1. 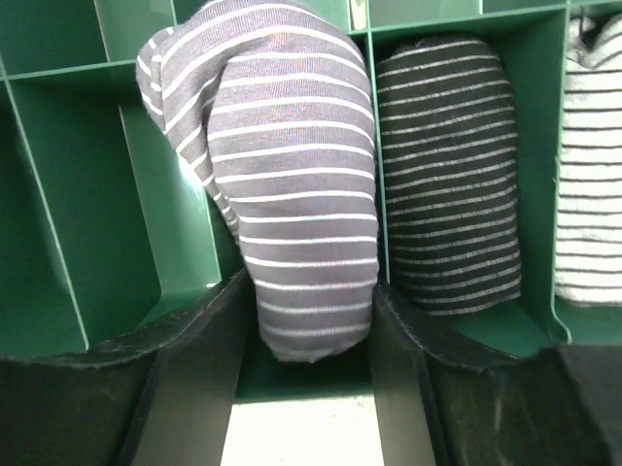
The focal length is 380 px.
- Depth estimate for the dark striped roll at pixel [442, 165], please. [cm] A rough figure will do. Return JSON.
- {"estimate_cm": 14}
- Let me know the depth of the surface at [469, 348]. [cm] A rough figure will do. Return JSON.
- {"estimate_cm": 7}
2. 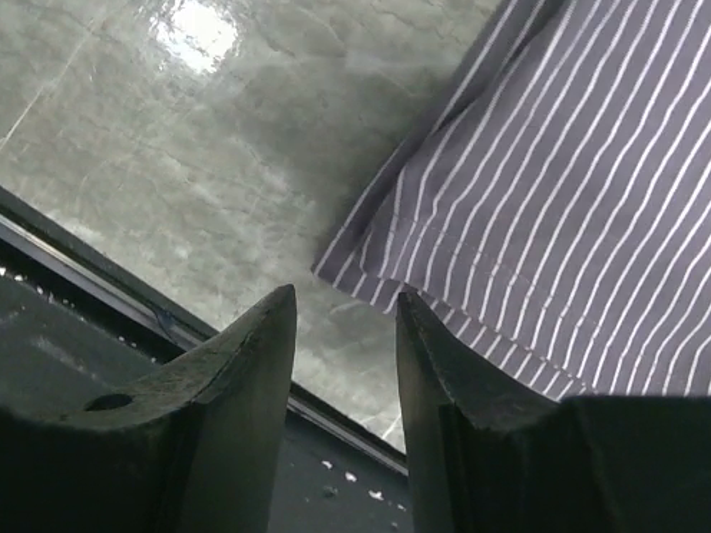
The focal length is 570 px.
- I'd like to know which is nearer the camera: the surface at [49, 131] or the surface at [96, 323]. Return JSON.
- {"estimate": "surface at [49, 131]"}
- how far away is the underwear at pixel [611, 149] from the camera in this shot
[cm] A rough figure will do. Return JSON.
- {"estimate_cm": 16}
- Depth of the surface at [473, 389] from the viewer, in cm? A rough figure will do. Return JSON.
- {"estimate_cm": 8}
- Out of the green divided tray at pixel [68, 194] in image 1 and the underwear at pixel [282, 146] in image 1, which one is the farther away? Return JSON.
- {"estimate": "green divided tray"}
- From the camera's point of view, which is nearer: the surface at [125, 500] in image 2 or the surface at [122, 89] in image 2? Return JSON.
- {"estimate": "surface at [125, 500] in image 2"}
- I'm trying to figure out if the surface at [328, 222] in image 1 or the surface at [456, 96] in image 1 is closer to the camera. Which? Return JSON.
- {"estimate": "surface at [328, 222] in image 1"}
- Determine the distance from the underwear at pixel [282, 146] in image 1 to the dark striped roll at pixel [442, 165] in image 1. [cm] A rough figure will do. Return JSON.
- {"estimate_cm": 6}
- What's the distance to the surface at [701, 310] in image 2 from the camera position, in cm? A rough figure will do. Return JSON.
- {"estimate_cm": 18}
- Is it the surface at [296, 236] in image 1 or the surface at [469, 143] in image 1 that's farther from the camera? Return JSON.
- {"estimate": "surface at [469, 143] in image 1"}
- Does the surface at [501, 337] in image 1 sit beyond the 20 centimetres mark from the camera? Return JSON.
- {"estimate": false}
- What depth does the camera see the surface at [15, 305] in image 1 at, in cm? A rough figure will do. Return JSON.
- {"estimate_cm": 18}
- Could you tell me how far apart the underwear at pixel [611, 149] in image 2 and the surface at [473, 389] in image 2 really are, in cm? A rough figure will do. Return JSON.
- {"estimate_cm": 11}
